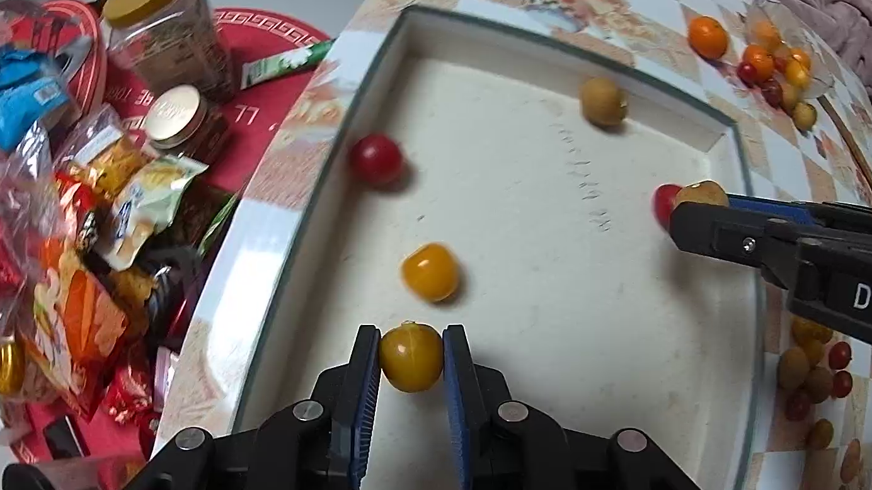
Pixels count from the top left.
<question>Along the camera's left-right direction, which way would the brown longan have to move to get closer to the yellow cherry tomato seen at column 409, row 356: left or right?</question>
<answer>Left.</answer>
<question>Using column numbers that increase to the right, is the column of the brown longan the bigger number compared with the yellow cherry tomato seen at column 409, row 356?</question>
<answer>Yes.</answer>
